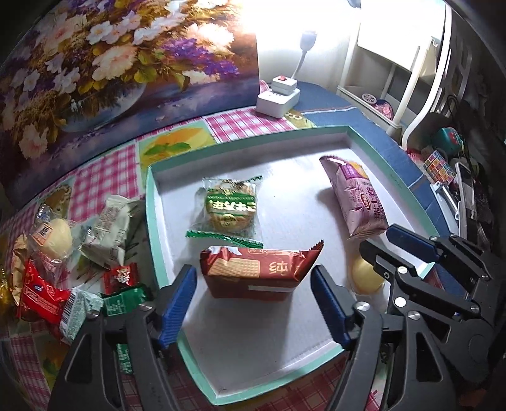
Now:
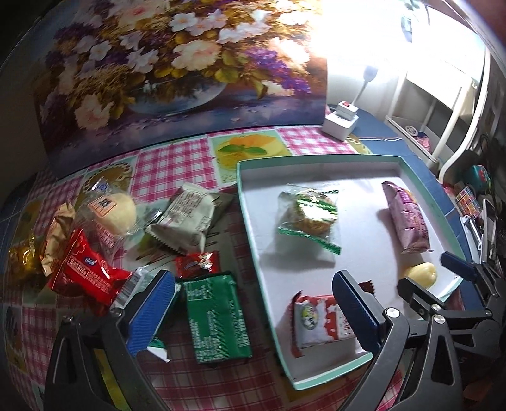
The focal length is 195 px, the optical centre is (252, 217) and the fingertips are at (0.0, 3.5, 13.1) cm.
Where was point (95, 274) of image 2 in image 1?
[44, 299]
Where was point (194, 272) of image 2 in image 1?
[113, 287]
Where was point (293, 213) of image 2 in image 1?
[204, 211]
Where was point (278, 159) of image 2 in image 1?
[195, 153]
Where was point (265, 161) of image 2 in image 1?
[180, 158]
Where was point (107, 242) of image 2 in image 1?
[50, 267]
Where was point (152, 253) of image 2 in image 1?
[88, 271]
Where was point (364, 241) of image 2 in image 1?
[300, 231]
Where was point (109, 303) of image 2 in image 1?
[58, 324]
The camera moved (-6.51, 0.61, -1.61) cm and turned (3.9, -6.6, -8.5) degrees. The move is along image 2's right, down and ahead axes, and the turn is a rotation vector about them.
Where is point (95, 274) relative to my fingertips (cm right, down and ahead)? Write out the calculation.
In image 1: (44, 299)
Lens distortion: too large to triangulate
Estimated depth ≈ 12.5 cm
Right of the camera ≈ -13.8 cm
Down from the camera ≈ 5.0 cm
From the fingertips = (right, down, depth) - fingertips = (-13.8, 5.0, 12.5) - (0.0, 3.5, 13.1) = (-13.8, 1.5, -0.6) cm
Is that point where the fingertips would close? no
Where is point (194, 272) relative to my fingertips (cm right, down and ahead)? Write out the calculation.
In image 1: (113, 287)
Lens distortion: too large to triangulate
Estimated depth ≈ 16.0 cm
Right of the camera ≈ -5.1 cm
Down from the camera ≈ 4.8 cm
From the fingertips = (right, down, depth) - fingertips = (-5.1, 4.8, 16.0) - (0.0, 3.5, 13.1) = (-5.1, 1.3, 2.9) cm
Is that point where the fingertips would close? no
